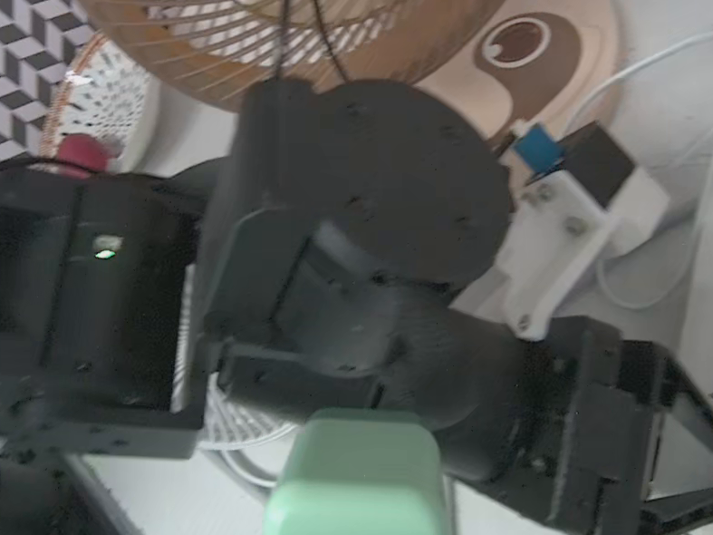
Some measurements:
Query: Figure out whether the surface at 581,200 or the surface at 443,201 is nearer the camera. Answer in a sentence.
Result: Comparing the surface at 443,201 and the surface at 581,200, the smaller distance from the camera belongs to the surface at 443,201.
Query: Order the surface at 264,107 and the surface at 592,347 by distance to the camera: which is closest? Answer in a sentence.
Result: When the surface at 264,107 and the surface at 592,347 are compared by distance to the camera, the closer is the surface at 264,107.
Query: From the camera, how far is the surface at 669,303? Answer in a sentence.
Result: The surface at 669,303 is at a depth of 318 mm.
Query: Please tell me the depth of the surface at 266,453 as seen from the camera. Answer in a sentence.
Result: The depth at the surface at 266,453 is 376 mm.
